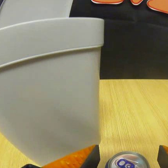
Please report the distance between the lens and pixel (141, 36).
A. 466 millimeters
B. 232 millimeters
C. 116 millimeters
A
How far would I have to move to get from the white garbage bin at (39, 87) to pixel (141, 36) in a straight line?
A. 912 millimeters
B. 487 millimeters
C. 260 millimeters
B
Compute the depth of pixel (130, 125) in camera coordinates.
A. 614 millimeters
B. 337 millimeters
B
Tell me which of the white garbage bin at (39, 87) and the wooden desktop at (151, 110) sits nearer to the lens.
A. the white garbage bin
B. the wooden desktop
A
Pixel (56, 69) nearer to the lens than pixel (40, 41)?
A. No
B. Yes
A
